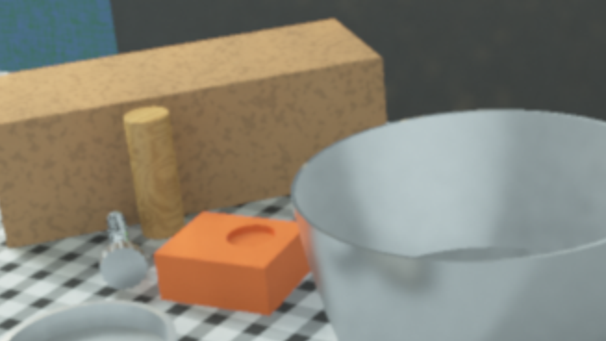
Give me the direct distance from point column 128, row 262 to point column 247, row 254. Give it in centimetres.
7 centimetres
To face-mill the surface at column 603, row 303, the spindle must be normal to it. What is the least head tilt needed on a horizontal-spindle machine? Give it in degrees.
11 deg
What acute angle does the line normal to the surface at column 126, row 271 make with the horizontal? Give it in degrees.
0 deg
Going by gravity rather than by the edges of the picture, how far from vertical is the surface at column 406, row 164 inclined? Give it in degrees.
10 deg
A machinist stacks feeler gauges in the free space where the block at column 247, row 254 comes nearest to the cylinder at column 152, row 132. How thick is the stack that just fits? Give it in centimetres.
3 centimetres
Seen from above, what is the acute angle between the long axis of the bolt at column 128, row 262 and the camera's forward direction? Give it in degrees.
9 deg
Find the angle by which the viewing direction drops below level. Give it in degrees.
22 deg
